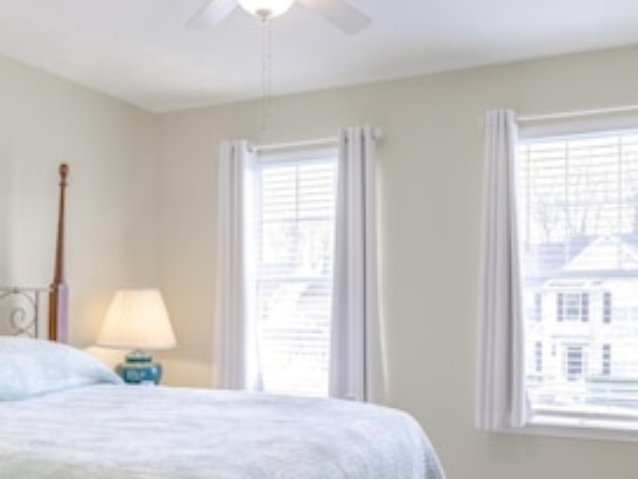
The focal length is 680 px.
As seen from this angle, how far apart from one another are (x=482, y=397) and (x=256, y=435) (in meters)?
1.88

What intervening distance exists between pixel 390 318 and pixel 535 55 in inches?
67.2

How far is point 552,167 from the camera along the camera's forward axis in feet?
12.4

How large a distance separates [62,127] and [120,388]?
1821mm

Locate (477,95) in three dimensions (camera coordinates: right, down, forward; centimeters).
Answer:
(93, -82, 399)

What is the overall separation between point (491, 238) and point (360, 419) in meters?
1.61

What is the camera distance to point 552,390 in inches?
144

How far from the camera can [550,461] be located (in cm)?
360

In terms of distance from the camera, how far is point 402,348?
13.3 feet

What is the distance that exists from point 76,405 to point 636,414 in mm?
2790

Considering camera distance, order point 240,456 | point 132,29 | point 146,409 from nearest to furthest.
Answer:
point 240,456 → point 146,409 → point 132,29

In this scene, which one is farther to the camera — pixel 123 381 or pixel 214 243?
pixel 214 243

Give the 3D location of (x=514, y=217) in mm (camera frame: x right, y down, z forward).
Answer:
(1094, -111, 3726)

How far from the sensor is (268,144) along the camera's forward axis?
4.59 m

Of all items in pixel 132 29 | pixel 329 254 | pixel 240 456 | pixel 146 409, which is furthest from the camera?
pixel 329 254

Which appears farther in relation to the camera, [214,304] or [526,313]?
[214,304]

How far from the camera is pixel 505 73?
3.93 metres

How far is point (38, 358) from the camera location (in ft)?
10.6

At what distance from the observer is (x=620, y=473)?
11.2 ft

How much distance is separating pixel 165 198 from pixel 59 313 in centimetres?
128

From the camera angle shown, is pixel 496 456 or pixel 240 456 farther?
pixel 496 456

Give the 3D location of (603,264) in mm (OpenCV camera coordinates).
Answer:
(1556, 143, 3599)

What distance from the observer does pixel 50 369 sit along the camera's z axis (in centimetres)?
323
